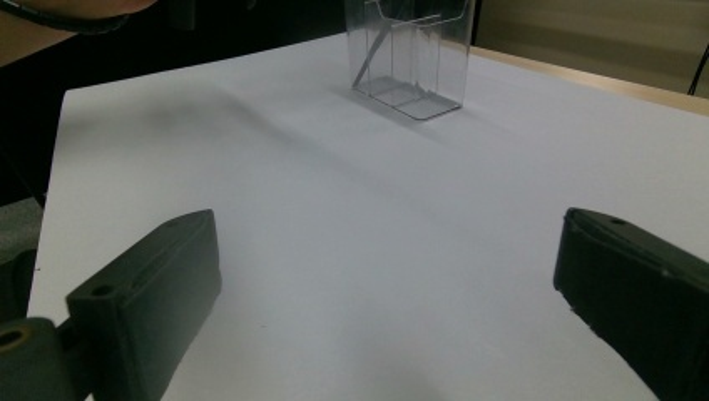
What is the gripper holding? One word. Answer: Nothing
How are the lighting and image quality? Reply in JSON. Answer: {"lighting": "dim", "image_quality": "grainy"}
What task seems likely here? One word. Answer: Grasping
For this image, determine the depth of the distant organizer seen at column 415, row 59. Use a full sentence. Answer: Along the camera's viewing axis, the distant organizer seen at column 415, row 59 is 31.1 centimetres out.
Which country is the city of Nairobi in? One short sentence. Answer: Nairobi is in Kenya.
